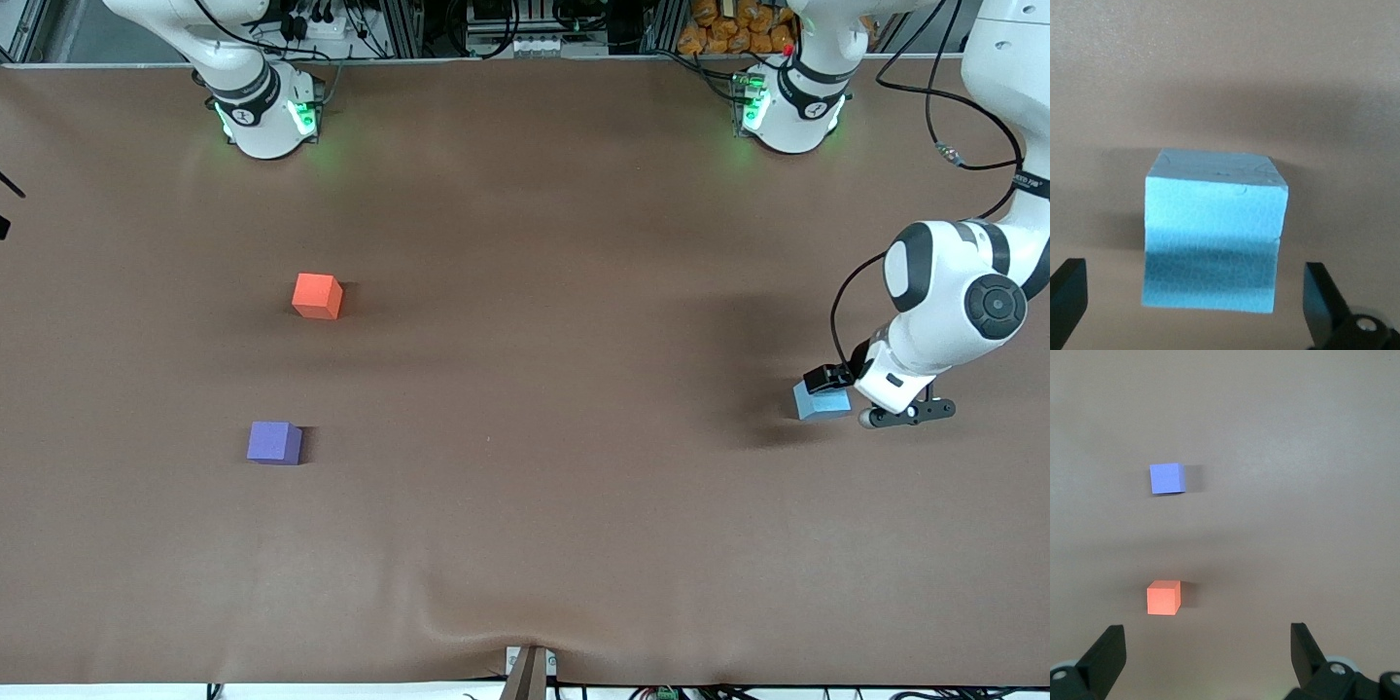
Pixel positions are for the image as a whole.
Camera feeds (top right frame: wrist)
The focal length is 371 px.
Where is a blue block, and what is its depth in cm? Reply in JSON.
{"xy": [1214, 226], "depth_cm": 15.6}
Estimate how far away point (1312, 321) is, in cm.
13.9
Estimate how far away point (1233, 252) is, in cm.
15.8
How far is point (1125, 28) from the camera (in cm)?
19.4
